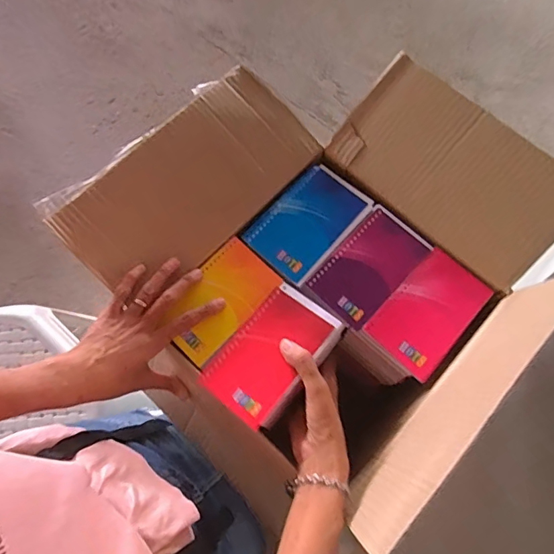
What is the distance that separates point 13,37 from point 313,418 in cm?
185.4

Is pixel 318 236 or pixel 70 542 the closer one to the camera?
pixel 70 542

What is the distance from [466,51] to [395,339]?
1423 millimetres

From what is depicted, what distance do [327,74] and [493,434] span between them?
136.0 centimetres

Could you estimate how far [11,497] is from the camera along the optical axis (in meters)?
0.250

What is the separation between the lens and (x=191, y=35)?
165.8cm

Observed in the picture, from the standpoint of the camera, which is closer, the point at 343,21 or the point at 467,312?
the point at 467,312

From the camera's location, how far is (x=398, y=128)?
0.527 m

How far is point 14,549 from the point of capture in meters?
0.232

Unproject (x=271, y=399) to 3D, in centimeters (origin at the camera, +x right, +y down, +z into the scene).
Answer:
(-0.5, 12.2, 45.3)

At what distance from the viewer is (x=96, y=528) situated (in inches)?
11.85

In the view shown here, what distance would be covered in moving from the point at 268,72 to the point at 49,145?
0.777 metres

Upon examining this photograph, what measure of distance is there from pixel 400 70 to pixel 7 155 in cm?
142.5

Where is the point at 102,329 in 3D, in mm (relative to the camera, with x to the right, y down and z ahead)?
(-176, 53, 459)

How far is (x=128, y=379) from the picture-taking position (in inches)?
17.94

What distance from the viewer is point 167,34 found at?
1.646 metres

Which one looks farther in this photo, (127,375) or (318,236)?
(318,236)

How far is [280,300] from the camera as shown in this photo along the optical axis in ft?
1.630

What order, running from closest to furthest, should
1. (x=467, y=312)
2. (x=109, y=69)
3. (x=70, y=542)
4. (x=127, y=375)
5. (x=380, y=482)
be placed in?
(x=70, y=542) → (x=380, y=482) → (x=127, y=375) → (x=467, y=312) → (x=109, y=69)

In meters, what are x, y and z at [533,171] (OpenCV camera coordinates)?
(0.275, -0.113, 0.489)

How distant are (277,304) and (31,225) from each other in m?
1.231

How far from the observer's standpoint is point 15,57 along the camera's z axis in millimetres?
1624

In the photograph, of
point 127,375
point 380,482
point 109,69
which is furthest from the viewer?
point 109,69
